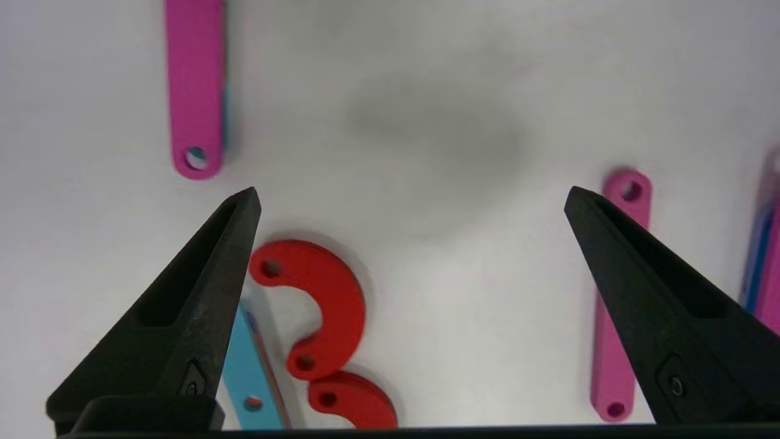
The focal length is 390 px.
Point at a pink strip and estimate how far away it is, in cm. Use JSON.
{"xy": [185, 35], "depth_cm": 14.5}
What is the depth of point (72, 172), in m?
0.172
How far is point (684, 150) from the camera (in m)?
0.170
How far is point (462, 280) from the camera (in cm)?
18.5
